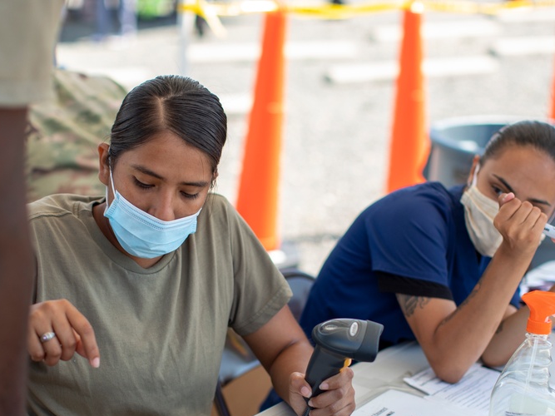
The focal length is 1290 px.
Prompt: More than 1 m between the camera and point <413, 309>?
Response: Yes

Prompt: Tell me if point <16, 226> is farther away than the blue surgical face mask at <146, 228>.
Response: No

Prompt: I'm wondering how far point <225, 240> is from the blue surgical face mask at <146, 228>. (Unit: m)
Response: 0.19 m

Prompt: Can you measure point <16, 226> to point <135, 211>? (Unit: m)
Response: 0.50 m

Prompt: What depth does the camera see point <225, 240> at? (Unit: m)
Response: 1.88 m

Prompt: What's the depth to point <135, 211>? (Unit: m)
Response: 1.72 m

